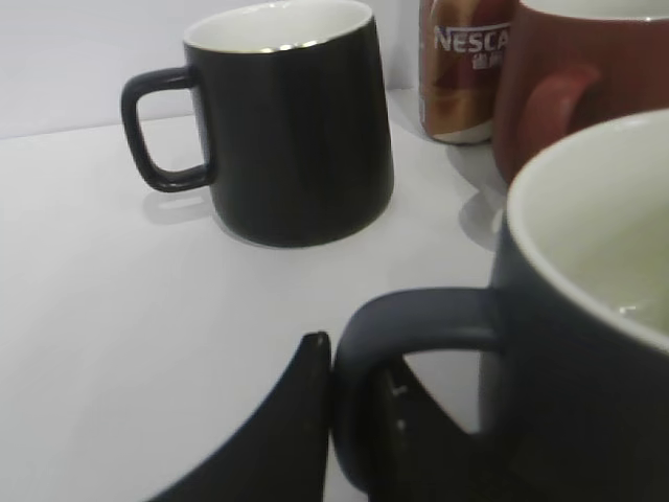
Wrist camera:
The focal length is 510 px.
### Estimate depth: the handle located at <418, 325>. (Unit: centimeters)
8.9

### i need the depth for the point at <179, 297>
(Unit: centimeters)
20.5

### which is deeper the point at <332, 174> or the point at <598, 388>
point at <332, 174>

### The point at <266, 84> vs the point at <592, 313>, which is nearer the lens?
point at <592, 313>

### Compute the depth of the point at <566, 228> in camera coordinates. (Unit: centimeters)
10.7

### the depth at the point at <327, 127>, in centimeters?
20.1

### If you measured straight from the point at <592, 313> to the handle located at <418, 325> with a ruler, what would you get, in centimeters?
3.0

